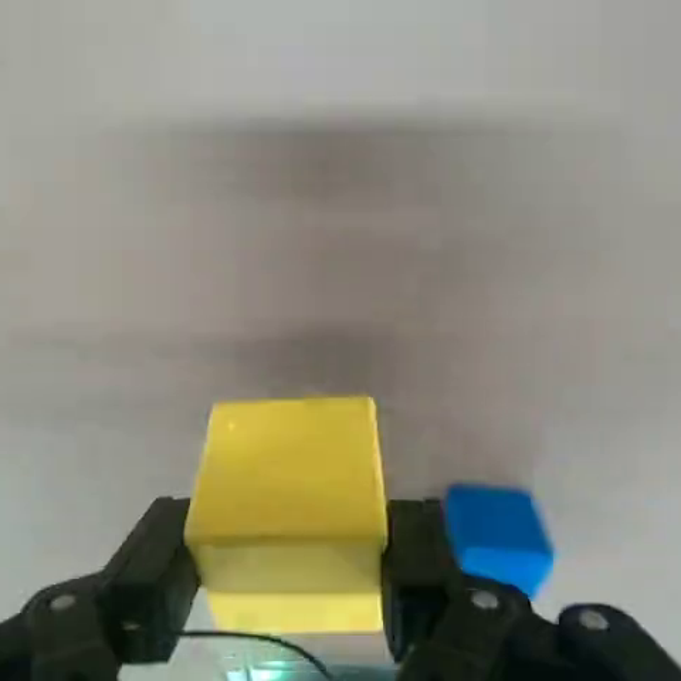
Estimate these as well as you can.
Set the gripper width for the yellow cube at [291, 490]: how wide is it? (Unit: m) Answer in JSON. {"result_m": 0.045}
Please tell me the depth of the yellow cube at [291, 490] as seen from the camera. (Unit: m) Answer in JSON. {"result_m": 0.129}
